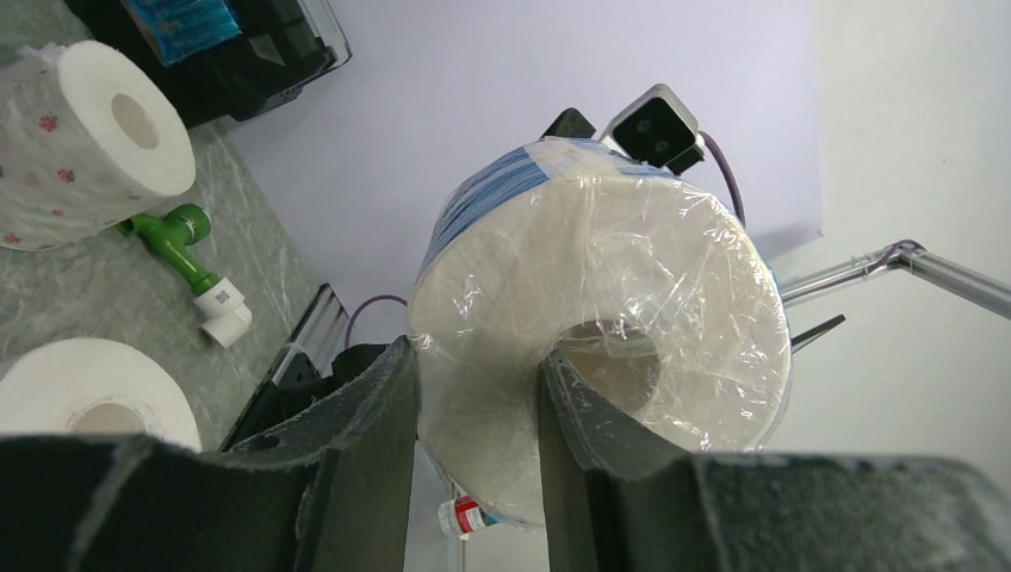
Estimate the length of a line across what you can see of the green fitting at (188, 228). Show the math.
True span: about 6.4 cm
Opposite edges: (163, 259), (203, 211)
Apparent span = sqrt((203 - 163)^2 + (259 - 211)^2) = 62 px
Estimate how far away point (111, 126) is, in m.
0.332
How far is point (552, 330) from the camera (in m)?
0.130
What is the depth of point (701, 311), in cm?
13.0
